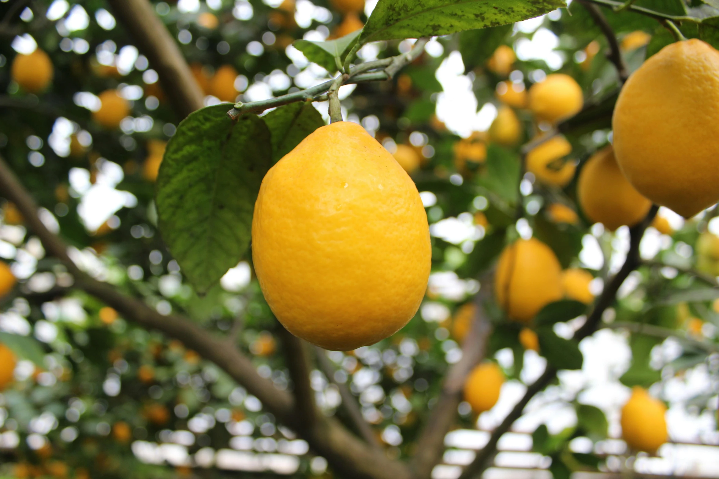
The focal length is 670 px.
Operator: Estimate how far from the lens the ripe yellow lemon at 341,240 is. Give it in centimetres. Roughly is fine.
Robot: Approx. 25 centimetres
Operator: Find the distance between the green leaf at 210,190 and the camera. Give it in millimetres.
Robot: Approx. 320 millimetres
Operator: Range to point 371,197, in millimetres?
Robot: Approx. 258 millimetres
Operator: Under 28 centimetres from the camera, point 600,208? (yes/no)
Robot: No
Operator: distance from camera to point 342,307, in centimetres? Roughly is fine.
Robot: Approx. 25 centimetres
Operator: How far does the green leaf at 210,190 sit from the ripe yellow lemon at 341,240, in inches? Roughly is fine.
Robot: Approx. 4 inches
